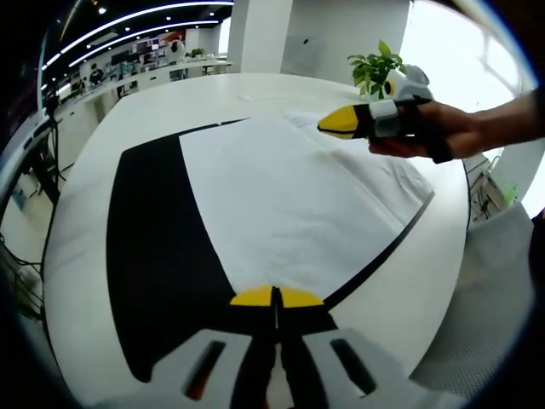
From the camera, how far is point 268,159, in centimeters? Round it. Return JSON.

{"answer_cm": 22}

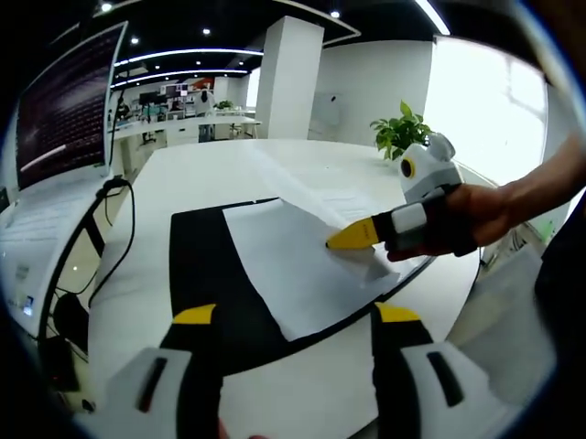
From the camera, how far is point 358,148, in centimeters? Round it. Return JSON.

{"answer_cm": 131}

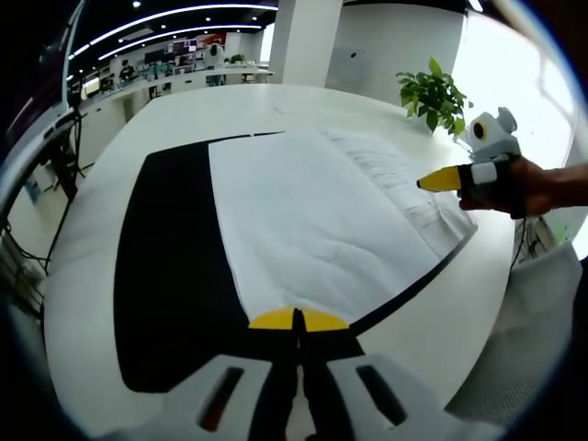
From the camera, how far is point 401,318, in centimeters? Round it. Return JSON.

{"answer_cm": 12}

